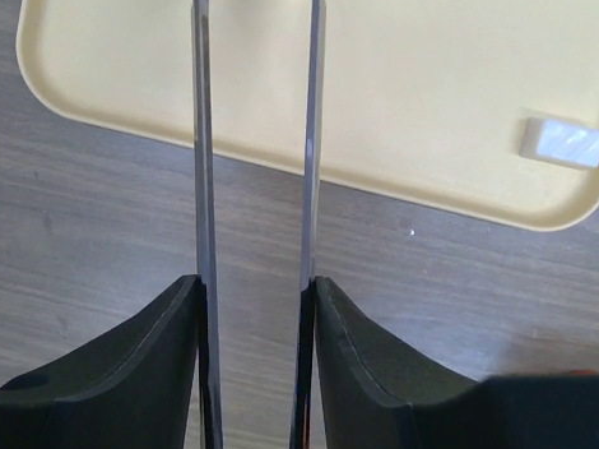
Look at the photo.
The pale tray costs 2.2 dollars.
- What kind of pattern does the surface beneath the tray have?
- Wood grain
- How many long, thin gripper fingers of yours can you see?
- You can see two long, thin gripper fingers.
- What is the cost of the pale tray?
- The pale tray costs 2.2 dollars.
- Let me know the depth of the yellow tray at [440, 68]. Give it in cm.
- ~26 centimeters
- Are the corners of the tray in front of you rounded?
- Yes, they are rounded
